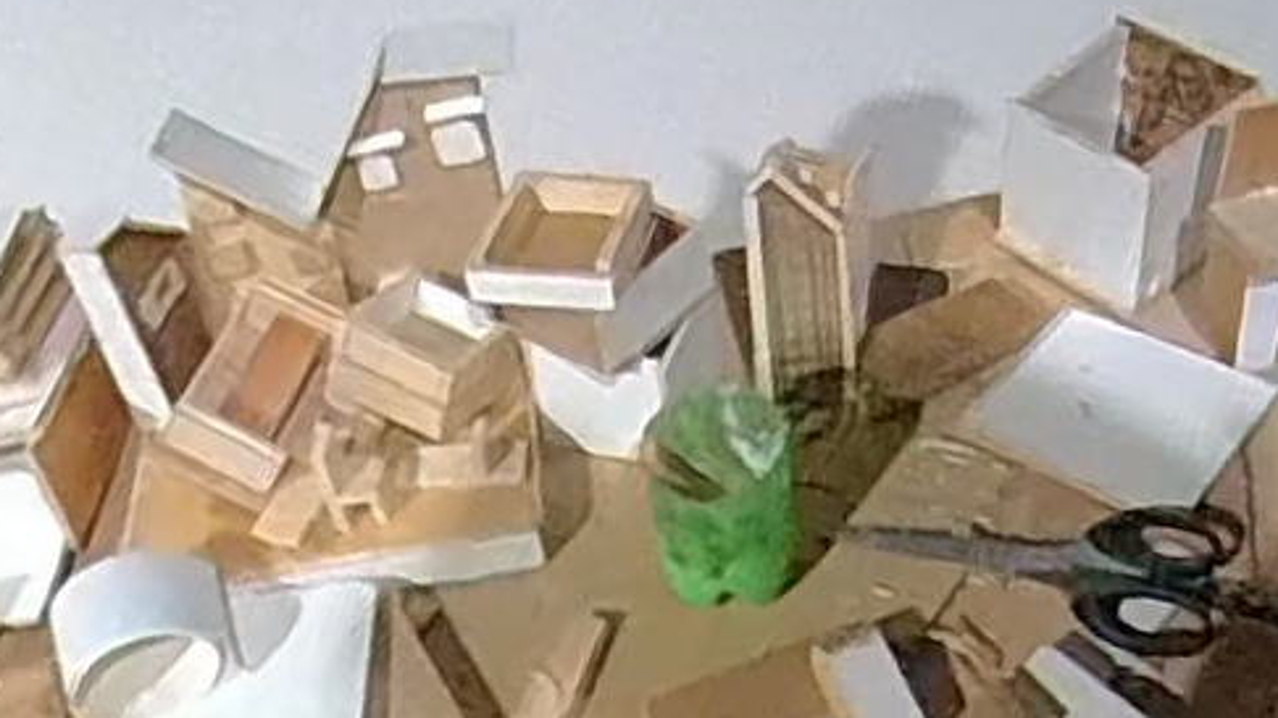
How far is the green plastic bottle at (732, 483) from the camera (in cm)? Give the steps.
Opposite edges: (714, 387), (732, 604)
Actual size: about 8.7 cm
Size in pixels = sqrt((732 - 714)^2 + (604 - 387)^2) = 218 px
Focal length: about 1550 px
Distance from the camera = focal length * actual size / size in pixels = 1550 * 8.7 / 218 = 61.9 cm
